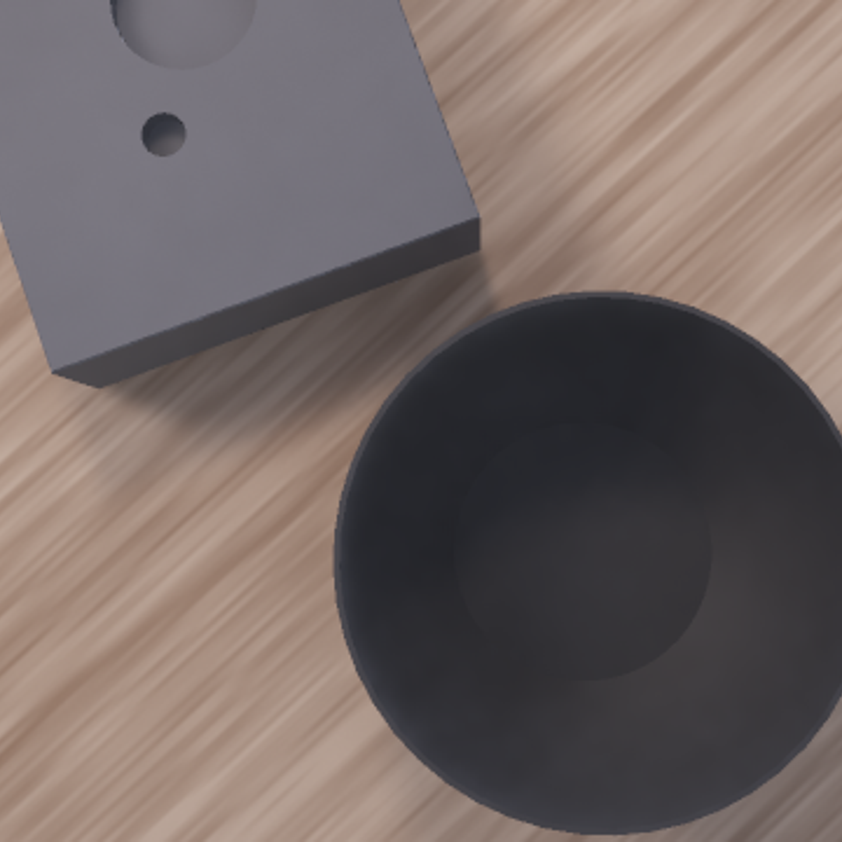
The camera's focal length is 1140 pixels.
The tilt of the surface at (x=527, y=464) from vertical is 90°.
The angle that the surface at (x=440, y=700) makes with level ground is 61°.
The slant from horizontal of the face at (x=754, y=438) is 59°.
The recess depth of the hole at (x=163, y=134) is 0.2 inches.
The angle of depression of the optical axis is 85°.
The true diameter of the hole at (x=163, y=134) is 0.4 inches.
